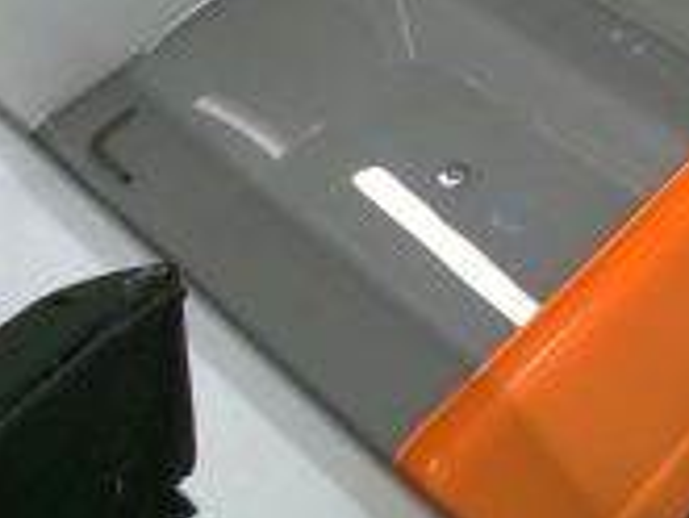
Query: If you stretched a string from the spot at (x=503, y=52) straight to the spot at (x=294, y=152), how long would it be in cm?
Result: 7.2 cm.
Query: If you stretched a string from the spot at (x=60, y=119) straight to the spot at (x=469, y=323), how long would it be in cm?
Result: 14.6 cm.
Query: If you stretched a string from the spot at (x=206, y=185) straight to the spot at (x=624, y=102), how long would it be in cm?
Result: 12.5 cm.
Query: Check which of the spot at (x=469, y=323) and the spot at (x=60, y=119) is farther from the camera.
Result: The spot at (x=60, y=119).
Query: the depth at the spot at (x=206, y=185) in cm?
Result: 27.5 cm.
